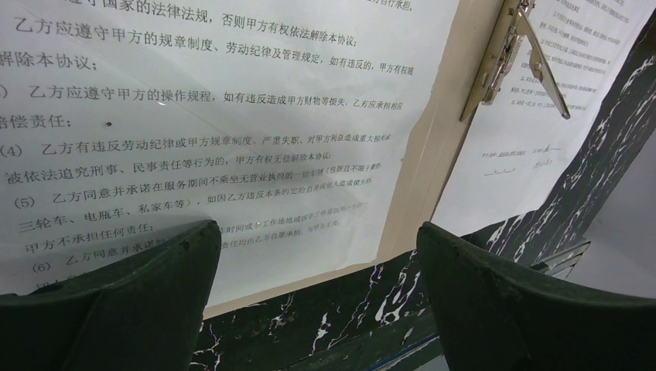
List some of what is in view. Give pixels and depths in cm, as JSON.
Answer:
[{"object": "open kraft folder", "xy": [437, 154], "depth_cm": 21.6}]

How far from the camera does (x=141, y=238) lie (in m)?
0.132

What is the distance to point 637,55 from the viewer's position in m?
0.334

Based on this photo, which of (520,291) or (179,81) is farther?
(179,81)

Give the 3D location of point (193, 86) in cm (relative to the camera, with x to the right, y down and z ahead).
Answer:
(-4.5, -3.5, 11.6)

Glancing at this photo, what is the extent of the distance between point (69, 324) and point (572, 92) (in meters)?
0.363

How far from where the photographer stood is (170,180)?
12.7 centimetres

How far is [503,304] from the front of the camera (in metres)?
0.080

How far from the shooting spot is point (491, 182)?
0.927 ft

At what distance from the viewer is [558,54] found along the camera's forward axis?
0.794ft

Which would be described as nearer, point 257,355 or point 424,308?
point 257,355

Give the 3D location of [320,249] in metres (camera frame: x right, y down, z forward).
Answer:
(-0.001, 0.035, 0.196)

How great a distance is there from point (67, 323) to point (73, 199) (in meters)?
0.067

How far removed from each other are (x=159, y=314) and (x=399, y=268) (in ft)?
0.676

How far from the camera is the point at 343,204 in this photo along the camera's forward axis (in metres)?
0.187

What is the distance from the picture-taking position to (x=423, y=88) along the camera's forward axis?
17.7cm

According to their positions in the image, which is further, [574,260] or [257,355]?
[574,260]

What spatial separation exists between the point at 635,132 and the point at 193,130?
1.978ft
